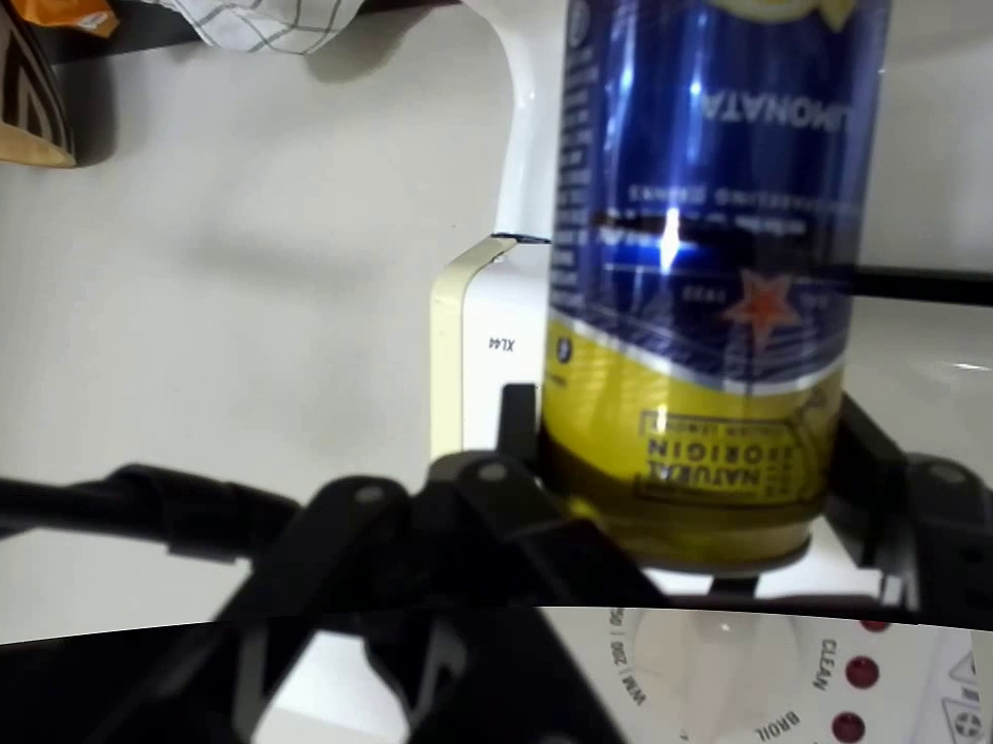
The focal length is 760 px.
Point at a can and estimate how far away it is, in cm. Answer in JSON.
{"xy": [718, 112], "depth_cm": 12.2}
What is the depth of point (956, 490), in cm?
12.8
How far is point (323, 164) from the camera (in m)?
0.708
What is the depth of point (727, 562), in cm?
13.1
